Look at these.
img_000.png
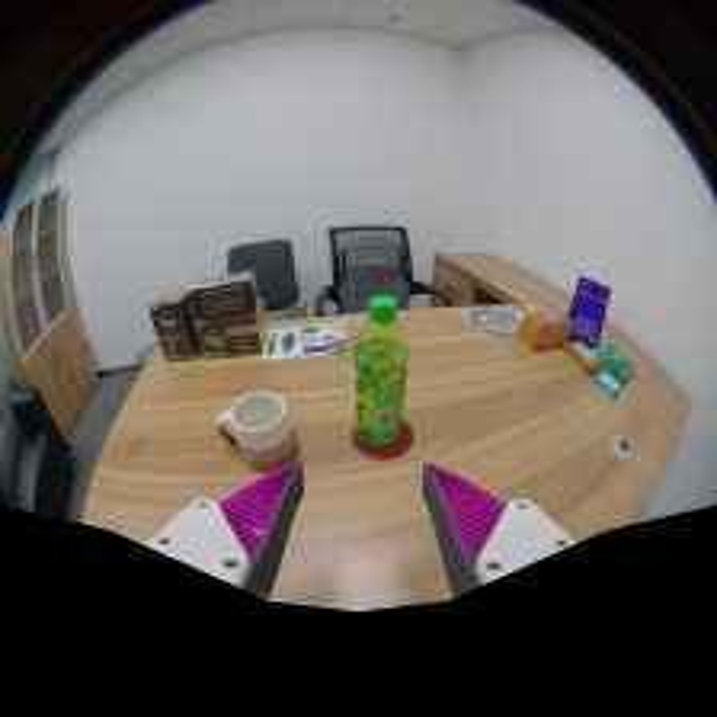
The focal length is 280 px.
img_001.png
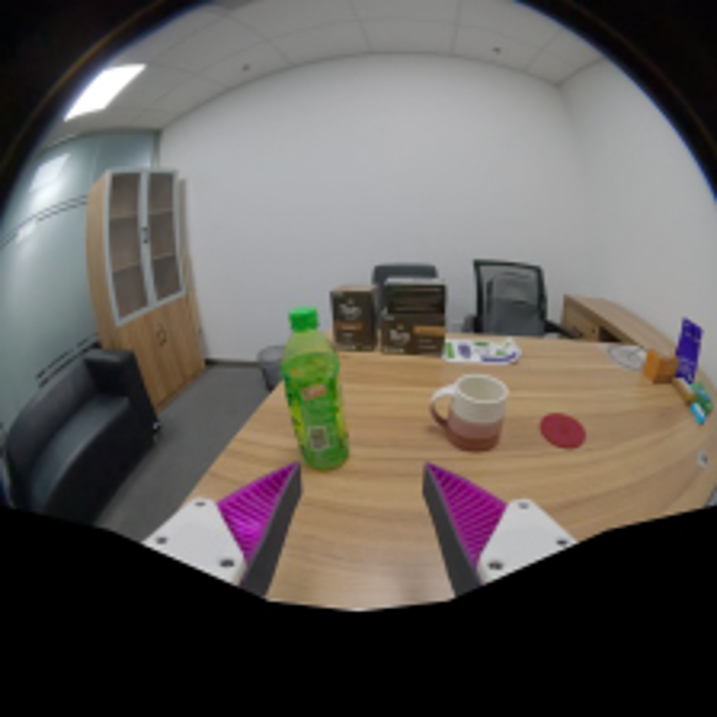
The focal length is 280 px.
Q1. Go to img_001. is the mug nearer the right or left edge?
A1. right

